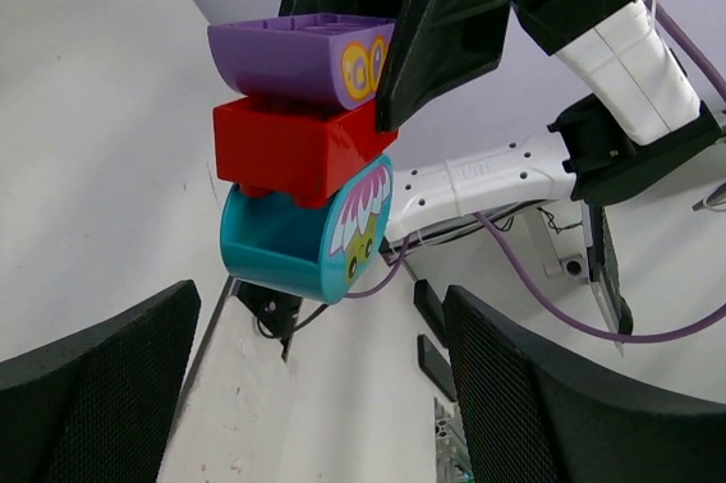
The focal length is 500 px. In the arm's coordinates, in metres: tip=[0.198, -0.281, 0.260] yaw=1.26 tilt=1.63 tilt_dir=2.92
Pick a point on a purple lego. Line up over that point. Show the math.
Purple lego: pixel (324, 58)
Spot straight below the gripper: (318, 292)
Error right in the image ≈ -0.056 m
Error up in the image ≈ 0.009 m
Image right, in the arm's axes = (cos(yaw), sin(yaw)) = (cos(1.26), sin(1.26)) = (0.306, 0.952)
Image up, in the arm's axes = (-sin(yaw), cos(yaw)) = (-0.952, 0.306)
Move = error right × image right + error up × image up = -0.056 × (0.306, 0.952) + 0.009 × (-0.952, 0.306) = (-0.026, -0.051) m
New position = tip + move = (0.198, -0.281) + (-0.026, -0.051) = (0.172, -0.332) m
Length of the move = √((-0.026)² + (-0.051)²) = 0.057 m
Already lined up (within 0.02 m)? 0.057 ≥ 0.02, so no
